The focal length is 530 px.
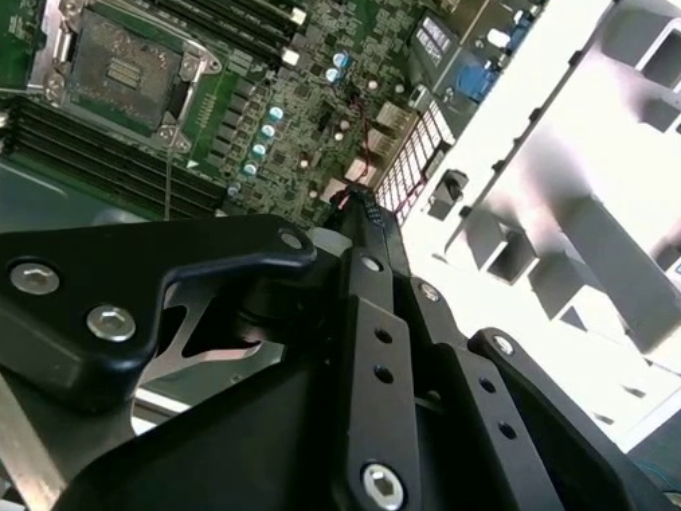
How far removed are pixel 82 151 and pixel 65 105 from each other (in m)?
0.030

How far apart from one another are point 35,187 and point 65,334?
321mm

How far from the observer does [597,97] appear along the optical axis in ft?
1.109

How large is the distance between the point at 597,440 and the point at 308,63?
268mm

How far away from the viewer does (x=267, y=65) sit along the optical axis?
312 mm

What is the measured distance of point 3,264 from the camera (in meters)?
0.075

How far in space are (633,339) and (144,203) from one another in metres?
0.309

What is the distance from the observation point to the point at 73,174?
34.9cm

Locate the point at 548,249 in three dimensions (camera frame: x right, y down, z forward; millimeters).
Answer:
(154, -4, 397)

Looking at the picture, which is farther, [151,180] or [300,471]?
[151,180]

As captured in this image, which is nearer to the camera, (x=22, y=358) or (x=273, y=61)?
(x=22, y=358)

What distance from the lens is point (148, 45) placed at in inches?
12.05

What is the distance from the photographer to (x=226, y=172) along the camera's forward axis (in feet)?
1.142

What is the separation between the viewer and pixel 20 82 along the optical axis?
0.320 m

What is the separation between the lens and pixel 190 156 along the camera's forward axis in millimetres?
344

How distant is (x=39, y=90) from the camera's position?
311 mm

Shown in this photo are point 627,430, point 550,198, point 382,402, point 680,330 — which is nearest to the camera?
point 382,402

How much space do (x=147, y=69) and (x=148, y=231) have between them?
256 mm

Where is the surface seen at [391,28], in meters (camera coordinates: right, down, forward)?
(0.029, -0.129, 0.304)

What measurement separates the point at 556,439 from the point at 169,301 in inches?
3.01

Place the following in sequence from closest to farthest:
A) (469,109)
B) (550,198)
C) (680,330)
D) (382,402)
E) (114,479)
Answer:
1. (114,479)
2. (382,402)
3. (469,109)
4. (680,330)
5. (550,198)

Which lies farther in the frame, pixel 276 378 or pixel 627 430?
pixel 627 430

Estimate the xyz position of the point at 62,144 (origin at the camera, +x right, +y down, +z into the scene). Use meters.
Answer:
(-0.180, -0.072, 0.338)
